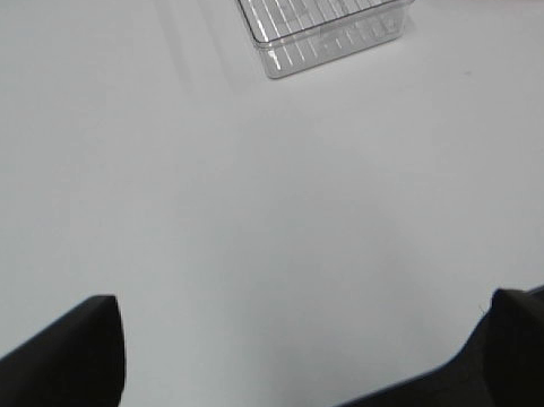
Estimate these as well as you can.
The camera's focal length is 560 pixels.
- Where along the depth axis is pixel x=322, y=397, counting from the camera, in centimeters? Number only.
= 35.0
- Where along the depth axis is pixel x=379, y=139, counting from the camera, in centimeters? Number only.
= 42.6
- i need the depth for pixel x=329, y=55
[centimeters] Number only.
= 45.6
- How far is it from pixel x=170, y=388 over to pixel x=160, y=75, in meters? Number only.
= 0.253
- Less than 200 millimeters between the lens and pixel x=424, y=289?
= no
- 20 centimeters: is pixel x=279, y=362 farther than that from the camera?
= yes
